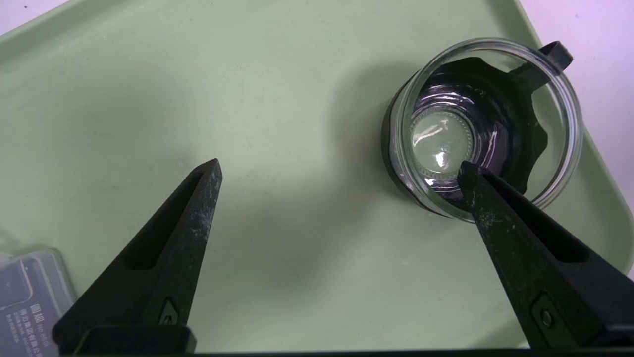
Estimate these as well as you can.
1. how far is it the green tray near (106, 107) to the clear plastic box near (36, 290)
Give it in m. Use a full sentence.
Measured point to point, the green tray near (106, 107) and the clear plastic box near (36, 290) are 0.096m apart.
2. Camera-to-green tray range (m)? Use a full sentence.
The z-distance from the camera to the green tray is 0.167m.
